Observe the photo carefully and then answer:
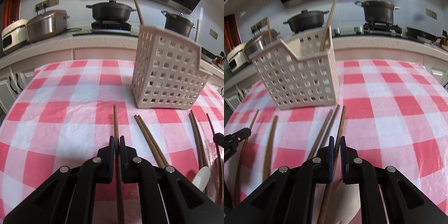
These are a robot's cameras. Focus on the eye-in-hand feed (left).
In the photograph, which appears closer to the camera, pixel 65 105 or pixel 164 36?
pixel 164 36

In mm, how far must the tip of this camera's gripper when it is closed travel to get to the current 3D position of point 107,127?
43

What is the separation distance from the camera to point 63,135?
0.504ft

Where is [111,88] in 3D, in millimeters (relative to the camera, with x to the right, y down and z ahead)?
(-2, -54, 242)

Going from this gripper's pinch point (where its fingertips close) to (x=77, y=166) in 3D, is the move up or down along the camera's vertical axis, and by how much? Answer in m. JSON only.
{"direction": "down", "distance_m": 0.035}

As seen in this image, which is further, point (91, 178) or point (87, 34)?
point (87, 34)

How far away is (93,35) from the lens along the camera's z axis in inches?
12.91

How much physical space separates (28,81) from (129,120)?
0.56 m

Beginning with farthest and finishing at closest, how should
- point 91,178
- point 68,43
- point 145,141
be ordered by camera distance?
point 68,43, point 145,141, point 91,178

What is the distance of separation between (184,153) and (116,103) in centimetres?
15.7

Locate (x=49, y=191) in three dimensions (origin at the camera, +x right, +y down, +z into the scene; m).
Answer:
(-0.041, 0.050, 0.044)

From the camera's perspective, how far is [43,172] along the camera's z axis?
0.11 meters

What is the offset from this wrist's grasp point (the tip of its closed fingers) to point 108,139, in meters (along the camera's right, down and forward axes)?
(-0.012, 0.005, 0.023)

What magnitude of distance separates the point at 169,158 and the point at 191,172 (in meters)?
0.05

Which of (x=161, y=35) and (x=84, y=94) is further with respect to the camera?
(x=84, y=94)

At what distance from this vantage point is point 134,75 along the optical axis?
0.690 ft

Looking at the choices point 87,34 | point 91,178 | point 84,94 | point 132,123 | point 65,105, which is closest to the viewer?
point 91,178

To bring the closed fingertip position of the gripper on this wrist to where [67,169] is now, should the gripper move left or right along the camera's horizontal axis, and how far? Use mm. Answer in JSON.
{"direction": "left", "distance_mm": 38}

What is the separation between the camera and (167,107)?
0.20 m

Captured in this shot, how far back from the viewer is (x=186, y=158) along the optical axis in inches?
5.12

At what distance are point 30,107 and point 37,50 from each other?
281 millimetres

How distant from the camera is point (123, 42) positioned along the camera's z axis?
12.35 inches

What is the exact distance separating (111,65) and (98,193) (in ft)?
1.15

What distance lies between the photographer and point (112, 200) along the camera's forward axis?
3.73 inches

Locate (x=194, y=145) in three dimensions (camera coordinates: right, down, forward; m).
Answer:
(0.152, 0.062, 0.145)

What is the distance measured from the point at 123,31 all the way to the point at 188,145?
0.59 metres

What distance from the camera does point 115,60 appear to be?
1.228 ft
